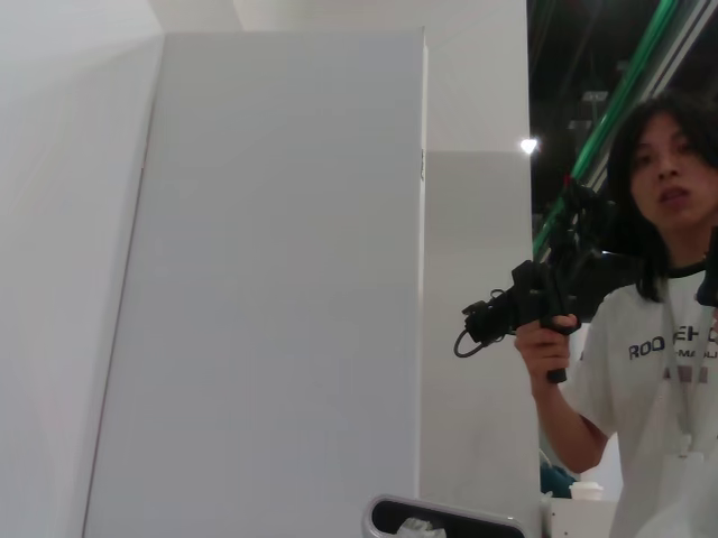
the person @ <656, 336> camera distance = 1008 mm
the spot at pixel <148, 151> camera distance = 967 mm
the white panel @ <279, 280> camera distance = 881 mm
